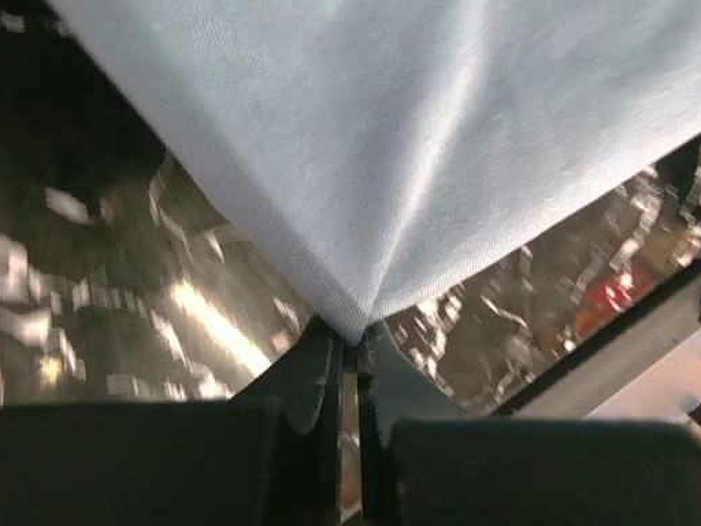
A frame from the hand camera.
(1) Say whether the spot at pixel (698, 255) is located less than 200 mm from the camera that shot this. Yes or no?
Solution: no
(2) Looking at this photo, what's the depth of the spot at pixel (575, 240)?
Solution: approximately 26.8 cm
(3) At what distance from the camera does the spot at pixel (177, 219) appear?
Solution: approximately 14.5 cm
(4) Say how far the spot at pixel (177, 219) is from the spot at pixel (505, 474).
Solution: approximately 12.4 cm
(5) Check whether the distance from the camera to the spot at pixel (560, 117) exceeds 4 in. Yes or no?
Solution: yes
